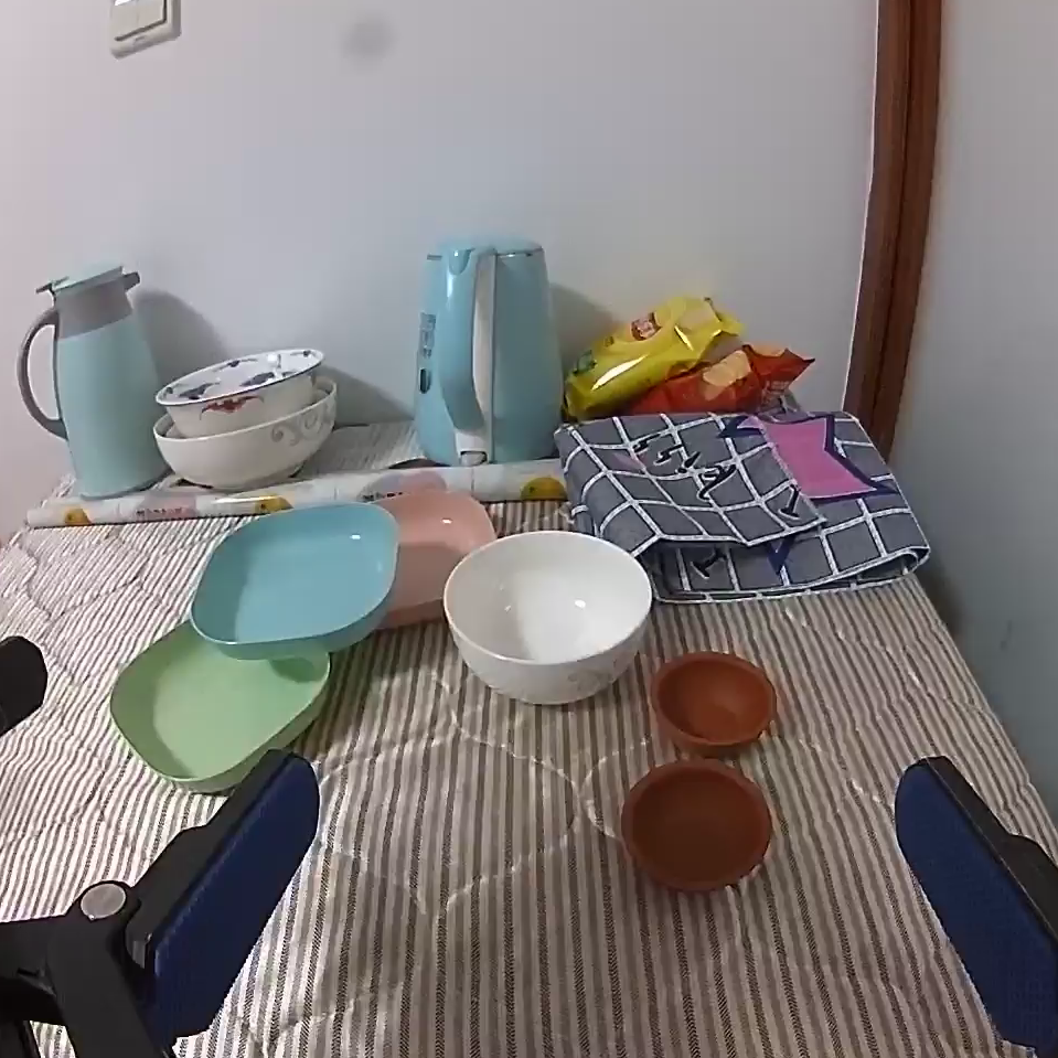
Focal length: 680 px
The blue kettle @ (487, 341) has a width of 12.7 centimetres.
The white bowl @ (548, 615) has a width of 11.7 centimetres.
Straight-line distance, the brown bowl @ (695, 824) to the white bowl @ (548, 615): 17.4 centimetres.
